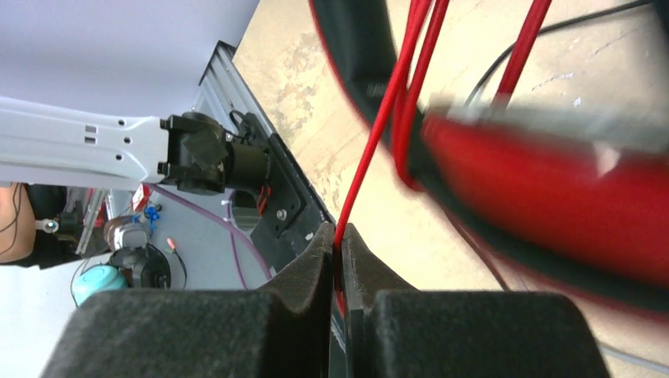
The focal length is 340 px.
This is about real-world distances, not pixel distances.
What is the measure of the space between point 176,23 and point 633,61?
0.616 m

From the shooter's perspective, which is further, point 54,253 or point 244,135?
point 54,253

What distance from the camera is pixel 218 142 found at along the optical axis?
1.288 feet

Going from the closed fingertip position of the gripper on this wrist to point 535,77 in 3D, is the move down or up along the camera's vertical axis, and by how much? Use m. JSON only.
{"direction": "up", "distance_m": 0.105}

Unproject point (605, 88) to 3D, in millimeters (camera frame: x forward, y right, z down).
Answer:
(231, 180, -72)

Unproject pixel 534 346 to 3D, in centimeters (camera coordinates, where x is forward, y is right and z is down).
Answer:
(3.1, 1.7, 1.4)

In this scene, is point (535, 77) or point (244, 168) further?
point (244, 168)

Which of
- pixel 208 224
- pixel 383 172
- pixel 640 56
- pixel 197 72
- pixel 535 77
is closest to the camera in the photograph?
pixel 640 56

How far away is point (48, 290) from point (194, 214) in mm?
2135

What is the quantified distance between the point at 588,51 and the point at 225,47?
1.932 ft

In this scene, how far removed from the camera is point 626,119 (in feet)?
0.726

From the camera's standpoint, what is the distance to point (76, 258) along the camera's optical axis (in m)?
1.449

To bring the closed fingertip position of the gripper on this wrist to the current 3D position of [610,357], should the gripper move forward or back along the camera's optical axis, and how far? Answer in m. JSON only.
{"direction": "forward", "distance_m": 0.069}

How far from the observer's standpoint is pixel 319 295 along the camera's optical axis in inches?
3.05

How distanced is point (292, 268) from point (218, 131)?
348 millimetres

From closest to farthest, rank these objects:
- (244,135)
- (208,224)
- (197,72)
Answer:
(244,135), (208,224), (197,72)

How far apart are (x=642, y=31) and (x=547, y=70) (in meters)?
0.055

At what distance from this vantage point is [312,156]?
435mm

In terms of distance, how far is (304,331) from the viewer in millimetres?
48

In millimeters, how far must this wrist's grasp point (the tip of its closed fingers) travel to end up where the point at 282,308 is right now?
109

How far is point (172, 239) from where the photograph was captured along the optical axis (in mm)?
692

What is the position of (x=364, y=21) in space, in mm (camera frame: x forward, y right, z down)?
(129, 9, -65)

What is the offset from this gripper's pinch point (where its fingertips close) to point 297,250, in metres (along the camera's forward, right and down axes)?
(0.280, -0.054, 0.055)

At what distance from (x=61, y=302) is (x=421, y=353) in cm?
269.1

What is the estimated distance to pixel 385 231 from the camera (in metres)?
0.348

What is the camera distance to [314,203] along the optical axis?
418 millimetres

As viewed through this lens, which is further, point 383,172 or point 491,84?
point 383,172
